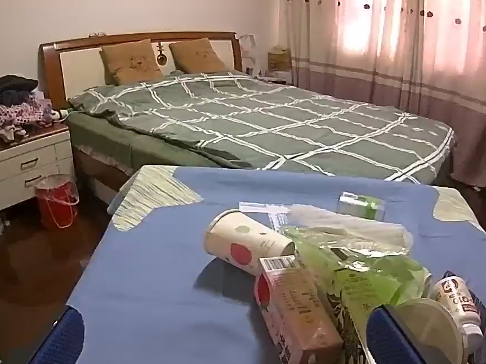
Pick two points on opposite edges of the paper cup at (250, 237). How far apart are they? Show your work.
Physical size ≈ 5.6 cm
Edges: (236, 266), (259, 222)
Size in the image = √((259 − 236)² + (266 − 222)²) = 50 px
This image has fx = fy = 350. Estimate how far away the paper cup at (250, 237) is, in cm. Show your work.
Distance from the camera = focal length × physical size ÷ size in the image = 350 × 5.6 ÷ 50 = 39.2 cm
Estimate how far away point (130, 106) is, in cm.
195.6
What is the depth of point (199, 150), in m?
1.353
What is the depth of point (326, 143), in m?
1.448
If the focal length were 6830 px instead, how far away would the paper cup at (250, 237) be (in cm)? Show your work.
Distance from the camera = focal length × physical size ÷ size in the image = 6830 × 5.6 ÷ 50 = 765.0 cm
